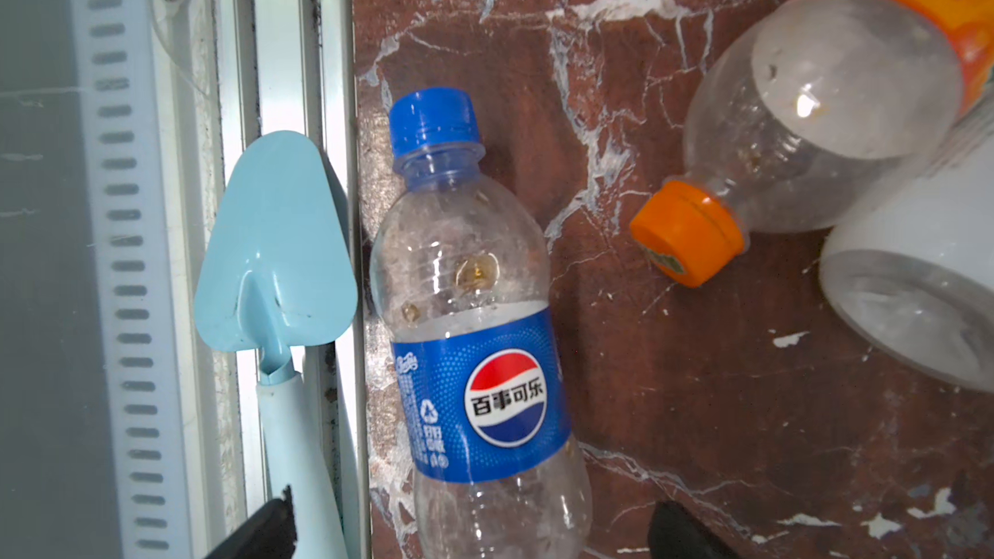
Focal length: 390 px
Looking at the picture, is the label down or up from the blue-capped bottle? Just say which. down
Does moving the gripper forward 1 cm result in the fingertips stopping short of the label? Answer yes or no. yes
